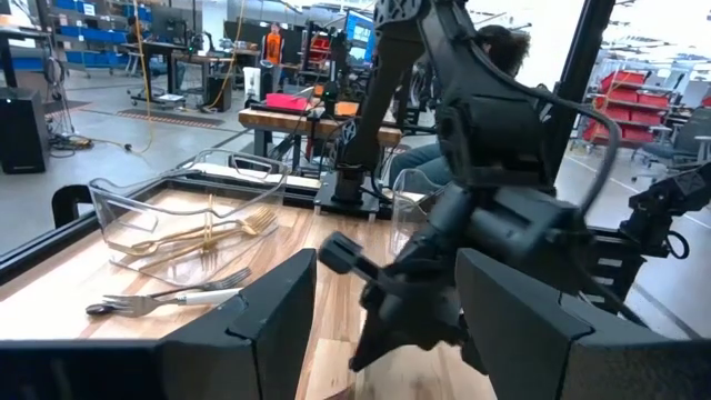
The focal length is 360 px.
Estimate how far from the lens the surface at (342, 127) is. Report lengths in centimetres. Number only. 67.7
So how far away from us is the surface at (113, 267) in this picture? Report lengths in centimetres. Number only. 46.1
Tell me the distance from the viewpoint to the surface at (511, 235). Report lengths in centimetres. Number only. 23.0
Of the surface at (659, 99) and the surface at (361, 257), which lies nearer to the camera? surface at (361, 257)
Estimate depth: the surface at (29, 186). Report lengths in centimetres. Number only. 258.5
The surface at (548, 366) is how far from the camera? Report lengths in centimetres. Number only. 6.5
